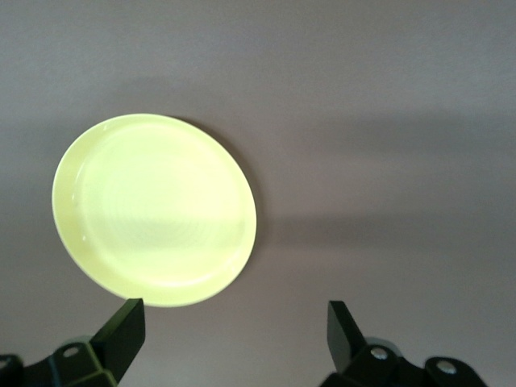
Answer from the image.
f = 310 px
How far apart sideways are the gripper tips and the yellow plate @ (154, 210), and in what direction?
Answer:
Left by 0.087 m.
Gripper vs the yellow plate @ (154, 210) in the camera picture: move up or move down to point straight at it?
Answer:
Up.
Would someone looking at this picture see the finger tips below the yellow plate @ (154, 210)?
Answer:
Yes.
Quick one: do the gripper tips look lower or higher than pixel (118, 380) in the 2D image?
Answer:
Higher.
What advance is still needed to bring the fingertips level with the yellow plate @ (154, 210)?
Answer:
Roughly 0.134 m.
